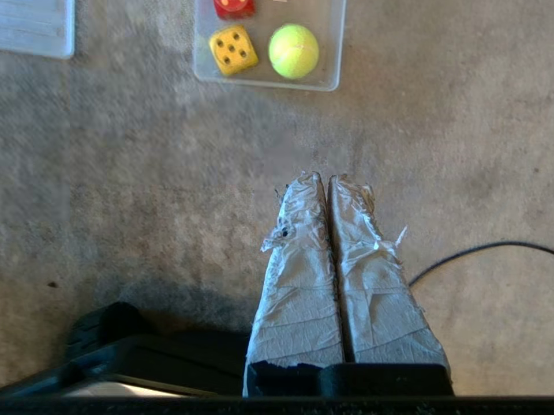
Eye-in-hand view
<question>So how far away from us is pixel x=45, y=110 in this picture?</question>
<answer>0.559 meters</answer>
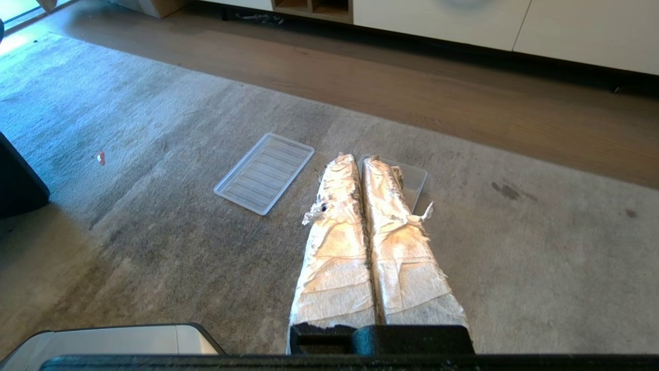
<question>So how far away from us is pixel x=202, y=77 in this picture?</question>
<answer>1.355 meters</answer>
